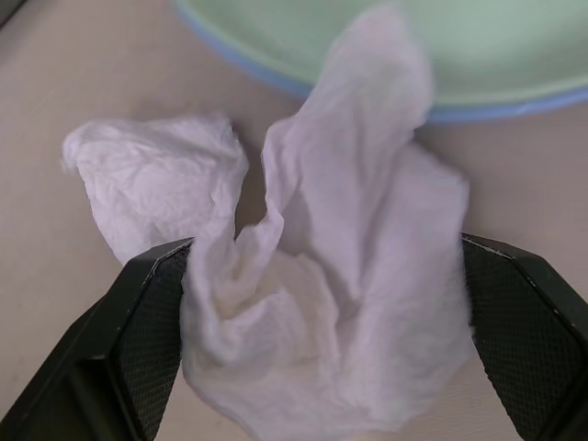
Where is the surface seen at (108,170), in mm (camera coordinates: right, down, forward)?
(-50, -14, 101)

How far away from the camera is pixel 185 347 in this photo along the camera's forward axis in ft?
0.244

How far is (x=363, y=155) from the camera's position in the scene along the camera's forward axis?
0.084 meters

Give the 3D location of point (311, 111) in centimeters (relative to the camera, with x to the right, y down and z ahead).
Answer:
(0.6, -2.6, 8.6)

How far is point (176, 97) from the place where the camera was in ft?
0.457

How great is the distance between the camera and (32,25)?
0.160m

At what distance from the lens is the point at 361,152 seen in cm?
8.4

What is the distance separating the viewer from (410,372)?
0.083 meters

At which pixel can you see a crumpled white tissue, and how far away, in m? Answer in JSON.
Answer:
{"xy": [312, 303], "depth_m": 0.082}

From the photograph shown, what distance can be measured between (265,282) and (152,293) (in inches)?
0.96

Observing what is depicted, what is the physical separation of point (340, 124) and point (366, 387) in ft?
0.195

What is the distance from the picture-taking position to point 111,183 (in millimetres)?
100

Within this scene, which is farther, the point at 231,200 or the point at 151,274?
the point at 231,200

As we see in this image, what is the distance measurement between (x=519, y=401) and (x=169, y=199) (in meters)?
0.091

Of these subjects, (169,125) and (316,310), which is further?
(169,125)

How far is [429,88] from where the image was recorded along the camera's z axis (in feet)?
0.281
